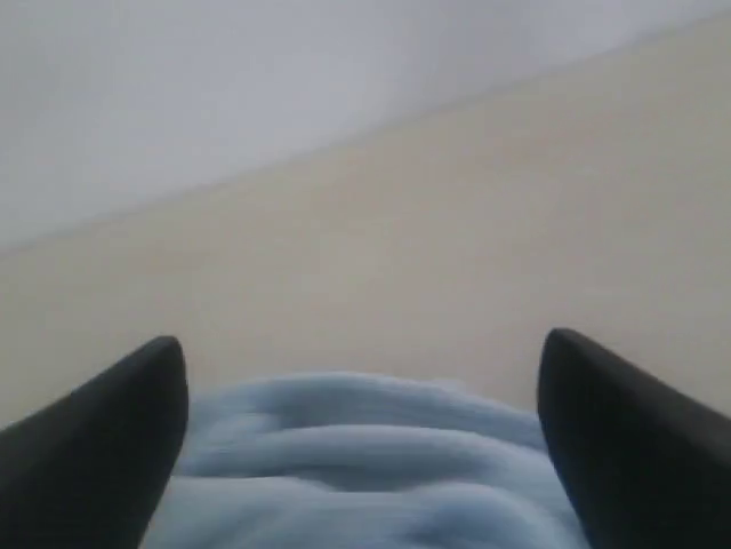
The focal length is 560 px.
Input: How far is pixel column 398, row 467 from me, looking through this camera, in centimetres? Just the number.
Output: 31.0
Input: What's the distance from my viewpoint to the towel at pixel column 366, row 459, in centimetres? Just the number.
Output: 31.7
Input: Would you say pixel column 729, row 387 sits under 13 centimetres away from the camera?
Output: no
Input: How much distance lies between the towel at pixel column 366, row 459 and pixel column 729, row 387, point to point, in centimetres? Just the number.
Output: 19.4
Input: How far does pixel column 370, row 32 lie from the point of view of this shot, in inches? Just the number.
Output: 18.3
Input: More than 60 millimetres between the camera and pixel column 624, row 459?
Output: yes
